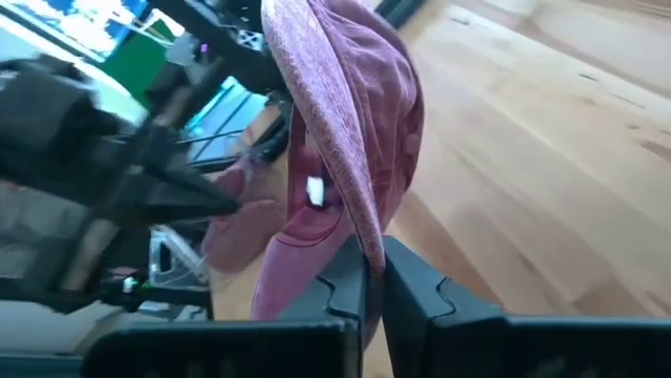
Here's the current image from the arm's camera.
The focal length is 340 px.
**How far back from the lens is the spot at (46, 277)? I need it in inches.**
8.4in

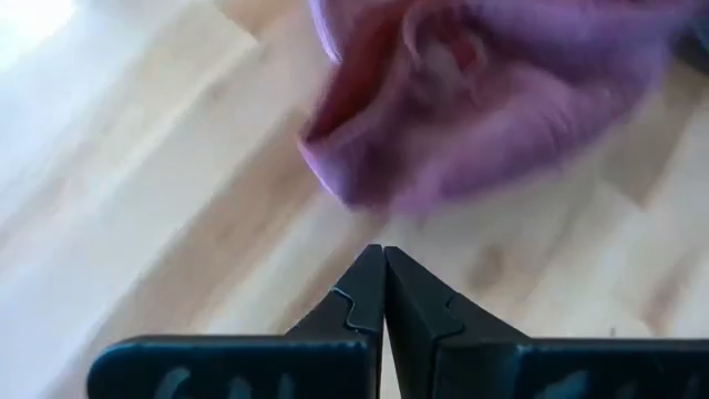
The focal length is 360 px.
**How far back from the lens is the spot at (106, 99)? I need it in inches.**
7.8in

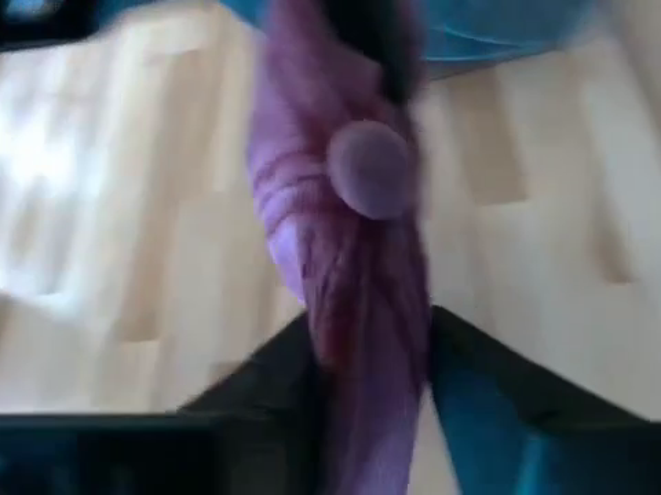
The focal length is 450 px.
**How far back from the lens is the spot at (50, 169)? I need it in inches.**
16.6in

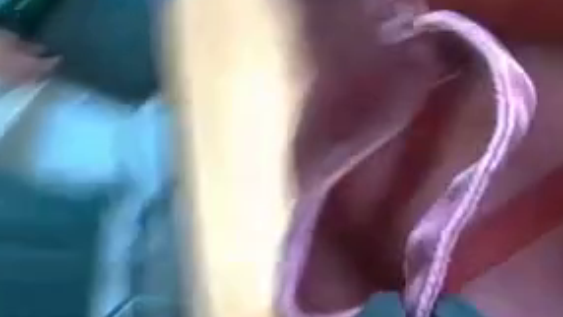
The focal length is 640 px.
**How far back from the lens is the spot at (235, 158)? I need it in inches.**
15.8in

